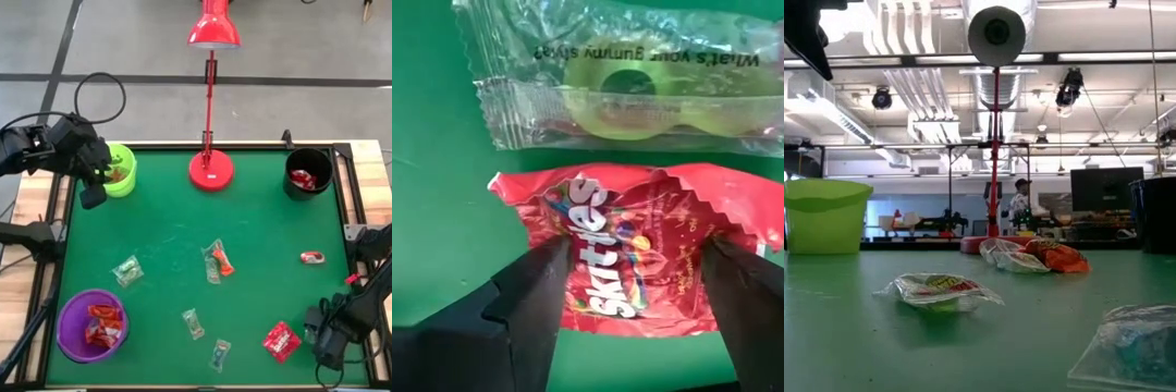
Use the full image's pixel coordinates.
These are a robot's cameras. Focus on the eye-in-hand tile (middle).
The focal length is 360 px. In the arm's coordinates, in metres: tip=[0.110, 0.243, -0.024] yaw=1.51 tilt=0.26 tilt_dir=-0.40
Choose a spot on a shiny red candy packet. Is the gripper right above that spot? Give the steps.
Shiny red candy packet: at (638, 259)
Where the gripper would land: (645, 254)
Gap right in the image ≈ -0.002 m
Gap up in the image ≈ 0.003 m
Image right, in the arm's axes = (cos(yaw), sin(yaw)) = (cos(1.51), sin(1.51)) = (0.061, 0.998)
Image up, in the arm's axes = (-sin(yaw), cos(yaw)) = (-0.998, 0.061)
Move = gap right × image right + gap up × image up = -0.002 × (0.061, 0.998) + 0.003 × (-0.998, 0.061) = (-0.003, -0.002) m
New position = tip + move = (0.110, 0.243) + (-0.003, -0.002) = (0.107, 0.241) m
Length of the move = √((-0.003)² + (-0.002)²) = 0.004 m
Lined up (within 0.02 m)? 0.004 < 0.02, so yes
